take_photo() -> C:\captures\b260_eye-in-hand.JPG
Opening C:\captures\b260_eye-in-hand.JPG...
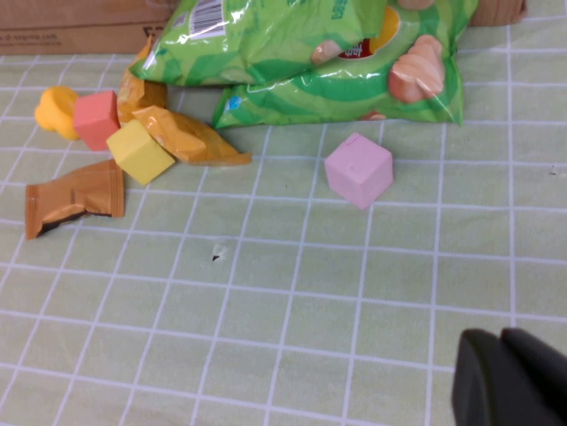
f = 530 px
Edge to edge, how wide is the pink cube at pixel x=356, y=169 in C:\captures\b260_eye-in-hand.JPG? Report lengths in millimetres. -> approximately 48 mm
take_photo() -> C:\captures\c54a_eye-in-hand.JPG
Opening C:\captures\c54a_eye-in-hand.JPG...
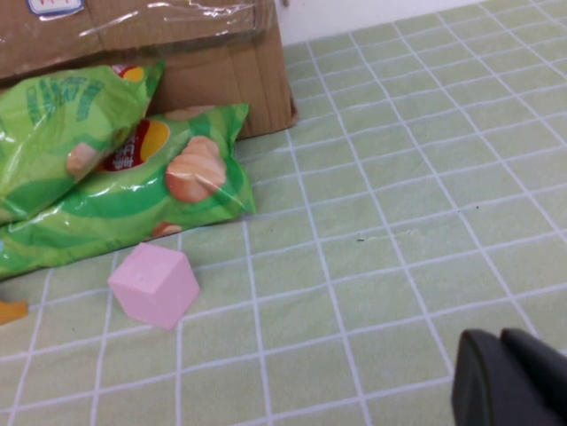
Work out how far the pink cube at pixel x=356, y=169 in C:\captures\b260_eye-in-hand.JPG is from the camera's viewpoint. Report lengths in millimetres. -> approximately 379 mm
